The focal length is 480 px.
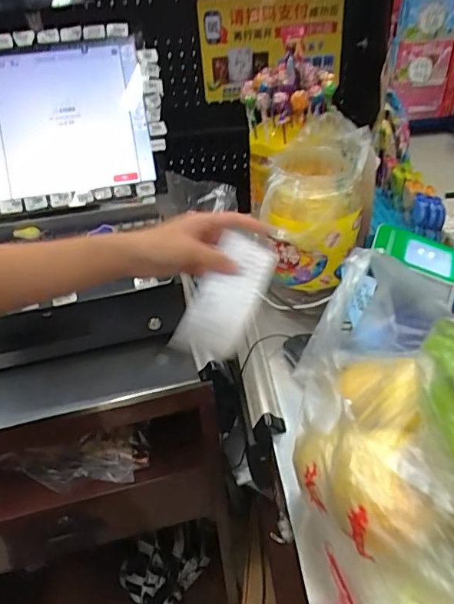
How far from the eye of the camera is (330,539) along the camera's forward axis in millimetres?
410

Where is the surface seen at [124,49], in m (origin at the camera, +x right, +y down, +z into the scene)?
(-0.168, -0.414, 0.783)

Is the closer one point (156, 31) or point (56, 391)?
point (56, 391)

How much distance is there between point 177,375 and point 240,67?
0.811 m

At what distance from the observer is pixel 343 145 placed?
74.8 centimetres

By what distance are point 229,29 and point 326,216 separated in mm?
678

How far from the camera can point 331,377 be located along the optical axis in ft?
1.413

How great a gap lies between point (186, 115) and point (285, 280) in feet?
1.984

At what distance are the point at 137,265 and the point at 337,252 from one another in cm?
35.5

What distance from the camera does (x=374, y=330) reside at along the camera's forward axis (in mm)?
494

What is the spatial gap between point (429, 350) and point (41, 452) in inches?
25.59

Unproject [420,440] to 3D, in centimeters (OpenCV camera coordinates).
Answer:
(13.8, 9.9, 34.6)

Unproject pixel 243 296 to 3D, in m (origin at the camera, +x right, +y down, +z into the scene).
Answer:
(0.017, -0.006, 0.496)

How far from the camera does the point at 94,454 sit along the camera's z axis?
2.588 ft

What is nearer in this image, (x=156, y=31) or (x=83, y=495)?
(x=83, y=495)

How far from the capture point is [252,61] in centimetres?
112.0

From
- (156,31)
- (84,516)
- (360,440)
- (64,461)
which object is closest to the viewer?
(360,440)

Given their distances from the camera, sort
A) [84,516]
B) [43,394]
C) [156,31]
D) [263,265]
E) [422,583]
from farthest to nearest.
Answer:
1. [156,31]
2. [84,516]
3. [43,394]
4. [263,265]
5. [422,583]

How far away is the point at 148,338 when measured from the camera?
756mm

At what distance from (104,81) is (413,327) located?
24.93 inches

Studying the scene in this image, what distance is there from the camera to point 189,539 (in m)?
1.186

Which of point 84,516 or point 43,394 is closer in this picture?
point 43,394

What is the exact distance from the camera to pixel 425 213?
0.804 metres
